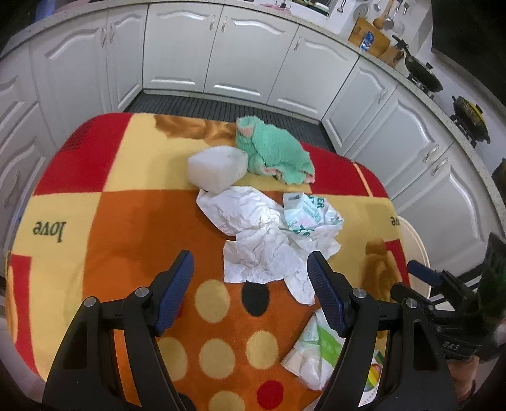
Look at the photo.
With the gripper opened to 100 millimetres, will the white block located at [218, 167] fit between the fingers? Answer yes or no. Yes
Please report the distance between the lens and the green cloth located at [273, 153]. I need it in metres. 0.20 metres
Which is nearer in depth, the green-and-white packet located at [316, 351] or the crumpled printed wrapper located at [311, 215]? The green-and-white packet
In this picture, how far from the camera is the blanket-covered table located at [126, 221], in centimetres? 16 centimetres
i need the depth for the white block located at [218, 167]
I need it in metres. 0.19 metres
